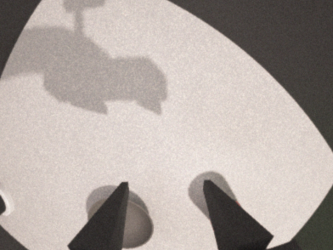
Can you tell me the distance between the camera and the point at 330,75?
3.239ft

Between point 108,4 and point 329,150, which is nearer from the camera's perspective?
point 108,4

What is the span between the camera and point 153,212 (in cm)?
29.8

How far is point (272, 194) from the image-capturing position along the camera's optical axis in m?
0.30

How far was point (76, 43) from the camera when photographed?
25.8cm

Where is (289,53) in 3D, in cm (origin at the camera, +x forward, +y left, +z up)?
(97.0, -86.2, 50.4)

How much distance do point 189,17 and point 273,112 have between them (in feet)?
0.71

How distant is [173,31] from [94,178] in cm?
28.2

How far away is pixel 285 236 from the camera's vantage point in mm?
317

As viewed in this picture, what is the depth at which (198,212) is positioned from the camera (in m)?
0.30

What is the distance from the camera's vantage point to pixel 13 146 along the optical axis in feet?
0.91

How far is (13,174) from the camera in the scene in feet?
0.94

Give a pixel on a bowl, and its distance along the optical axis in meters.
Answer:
(133,224), 0.297 meters

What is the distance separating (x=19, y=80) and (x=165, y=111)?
0.30 m

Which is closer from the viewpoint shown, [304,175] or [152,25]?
[152,25]

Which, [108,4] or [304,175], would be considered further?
[304,175]

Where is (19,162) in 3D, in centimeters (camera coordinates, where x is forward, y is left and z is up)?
(28.3, 31.2, -7.6)

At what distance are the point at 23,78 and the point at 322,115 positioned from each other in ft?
5.54
